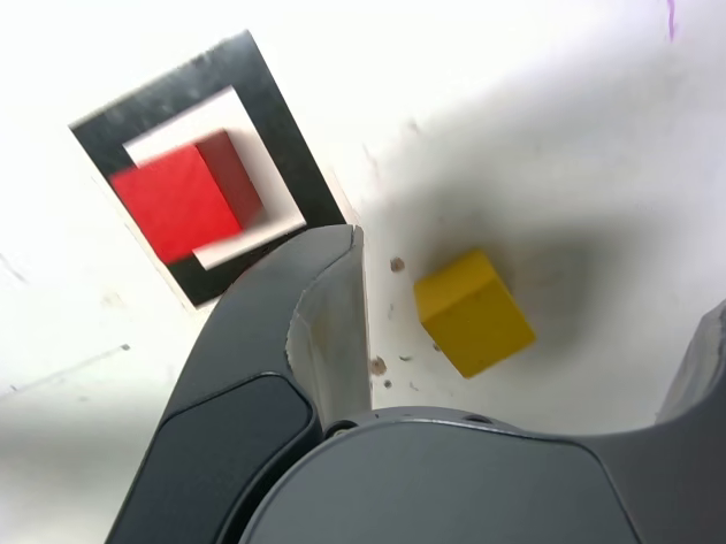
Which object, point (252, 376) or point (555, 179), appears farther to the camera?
point (555, 179)

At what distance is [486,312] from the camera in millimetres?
201

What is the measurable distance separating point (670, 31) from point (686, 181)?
6.9 centimetres

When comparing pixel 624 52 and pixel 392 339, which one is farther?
pixel 392 339

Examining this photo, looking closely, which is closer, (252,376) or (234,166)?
(252,376)

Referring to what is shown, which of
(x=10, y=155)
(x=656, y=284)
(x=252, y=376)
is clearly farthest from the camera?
(x=656, y=284)

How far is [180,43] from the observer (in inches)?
7.58

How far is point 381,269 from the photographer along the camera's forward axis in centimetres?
23.8

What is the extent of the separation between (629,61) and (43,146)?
10.70 inches

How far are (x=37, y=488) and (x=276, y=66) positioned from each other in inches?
12.92

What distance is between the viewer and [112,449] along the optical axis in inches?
11.54

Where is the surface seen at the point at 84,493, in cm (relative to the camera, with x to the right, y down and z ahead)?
(-19.6, 15.7, 31.1)

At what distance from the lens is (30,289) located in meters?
0.243

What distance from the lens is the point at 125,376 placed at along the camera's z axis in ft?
0.879

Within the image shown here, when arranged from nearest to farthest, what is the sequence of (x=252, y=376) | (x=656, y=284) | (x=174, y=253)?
(x=252, y=376)
(x=174, y=253)
(x=656, y=284)

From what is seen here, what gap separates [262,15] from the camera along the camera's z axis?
0.618ft

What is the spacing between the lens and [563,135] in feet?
0.683

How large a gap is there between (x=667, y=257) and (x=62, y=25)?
0.307 m

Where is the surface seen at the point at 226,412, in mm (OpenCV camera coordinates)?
(-21, 22, 69)

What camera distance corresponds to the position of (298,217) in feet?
0.740

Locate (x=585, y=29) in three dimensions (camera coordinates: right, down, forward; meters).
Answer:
(0.094, -0.103, 0.190)

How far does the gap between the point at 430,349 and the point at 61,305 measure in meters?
0.210

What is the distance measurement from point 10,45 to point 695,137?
0.311 metres
